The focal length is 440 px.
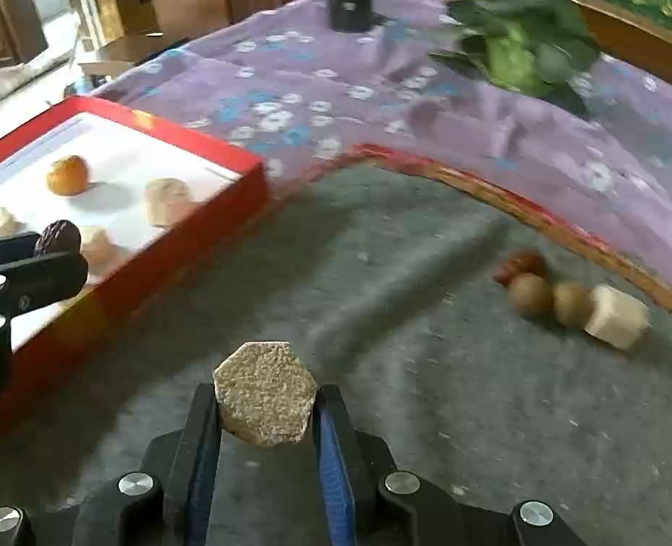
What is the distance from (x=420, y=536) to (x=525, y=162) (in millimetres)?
300

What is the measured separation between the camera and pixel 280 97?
1.235 feet

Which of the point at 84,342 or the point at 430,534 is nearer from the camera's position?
the point at 430,534

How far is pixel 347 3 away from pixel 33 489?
0.561 m

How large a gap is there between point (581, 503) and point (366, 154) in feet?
0.810

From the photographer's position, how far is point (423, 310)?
21.9cm

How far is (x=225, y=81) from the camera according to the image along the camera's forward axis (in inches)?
16.05

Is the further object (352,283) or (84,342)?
(352,283)

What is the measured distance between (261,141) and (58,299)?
227mm

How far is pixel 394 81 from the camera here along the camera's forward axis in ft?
1.302

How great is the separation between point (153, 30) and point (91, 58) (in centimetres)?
63.0

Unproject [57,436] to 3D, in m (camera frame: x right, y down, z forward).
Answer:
(-0.124, 0.075, 0.163)

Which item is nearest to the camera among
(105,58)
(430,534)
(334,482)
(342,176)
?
(430,534)

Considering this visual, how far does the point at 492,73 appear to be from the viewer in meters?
0.388

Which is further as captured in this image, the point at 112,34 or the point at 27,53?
the point at 27,53

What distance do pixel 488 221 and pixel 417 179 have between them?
54mm

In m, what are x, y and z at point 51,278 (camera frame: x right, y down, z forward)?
(-0.097, 0.001, 0.130)

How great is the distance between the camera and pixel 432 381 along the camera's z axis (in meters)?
0.193

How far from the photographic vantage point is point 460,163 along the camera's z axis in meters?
0.293

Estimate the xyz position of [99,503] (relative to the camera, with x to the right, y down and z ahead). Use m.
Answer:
(-0.041, 0.042, 0.064)

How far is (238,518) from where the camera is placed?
149 mm

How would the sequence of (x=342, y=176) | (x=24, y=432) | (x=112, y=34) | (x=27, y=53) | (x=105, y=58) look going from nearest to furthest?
(x=24, y=432), (x=342, y=176), (x=105, y=58), (x=112, y=34), (x=27, y=53)

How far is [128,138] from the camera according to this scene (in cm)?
32.8
